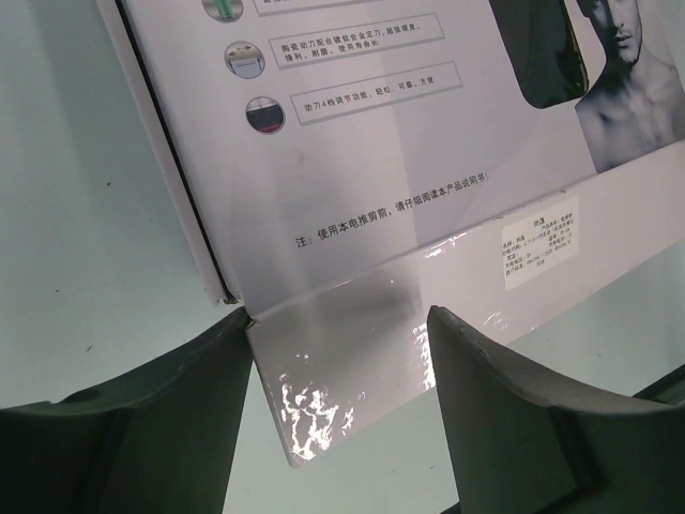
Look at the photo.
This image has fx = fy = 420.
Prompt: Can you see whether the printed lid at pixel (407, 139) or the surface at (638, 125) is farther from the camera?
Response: surface at (638, 125)

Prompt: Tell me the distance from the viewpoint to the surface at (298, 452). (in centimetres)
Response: 14.0

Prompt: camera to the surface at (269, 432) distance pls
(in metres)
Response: 0.243

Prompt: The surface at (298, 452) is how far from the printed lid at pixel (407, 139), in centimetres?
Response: 11.7

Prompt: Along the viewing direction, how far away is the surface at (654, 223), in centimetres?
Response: 20.7

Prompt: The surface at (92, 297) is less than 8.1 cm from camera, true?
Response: Nope.

